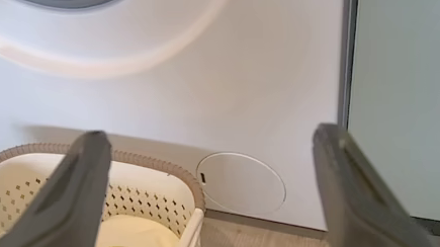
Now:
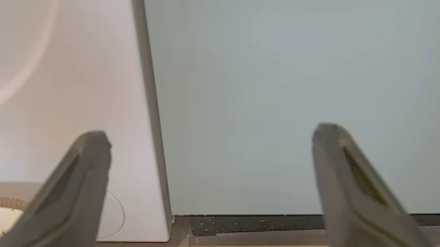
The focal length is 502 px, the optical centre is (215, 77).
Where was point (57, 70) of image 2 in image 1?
[236, 25]
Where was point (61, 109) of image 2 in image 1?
[234, 71]
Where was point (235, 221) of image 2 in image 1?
[418, 224]
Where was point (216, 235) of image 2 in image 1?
hidden
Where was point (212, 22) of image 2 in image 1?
out of view
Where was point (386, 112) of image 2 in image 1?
out of view
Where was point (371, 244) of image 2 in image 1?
on the gripper
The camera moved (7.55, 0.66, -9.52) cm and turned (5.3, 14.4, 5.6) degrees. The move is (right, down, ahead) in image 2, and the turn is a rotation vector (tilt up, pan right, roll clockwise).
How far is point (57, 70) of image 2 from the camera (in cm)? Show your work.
Same point in image 1: (236, 25)
Lens distortion: small
With the camera's turn undone = (236, 25) rotated by (-5.3, -14.4, -5.6) degrees = (106, 76)
Disparity in x = 106 - 57 = 49 px
Pixels from centre = 106 - 215 = -109 px
Depth = (focal length × move right - pixels from centre × move ahead) / disparity = (502 × 7.55 - (-109) × (-9.52)) / 49 = (3790.1 - 1037.68) / 49 = 2752.42 / 49 = 56.2 cm
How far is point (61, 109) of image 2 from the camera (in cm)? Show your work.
Same point in image 1: (234, 71)
Lens distortion: small
With the camera's turn undone = (234, 71) rotated by (-5.3, -14.4, -5.6) degrees = (108, 123)
Disparity in x = 108 - 61 = 47 px
Pixels from centre = 108 - 215 = -107 px
Depth = (focal length × move right - pixels from centre × move ahead) / disparity = (502 × 7.55 - (-107) × (-9.52)) / 47 = (3790.1 - 1018.64) / 47 = 2771.46 / 47 = 59.0 cm
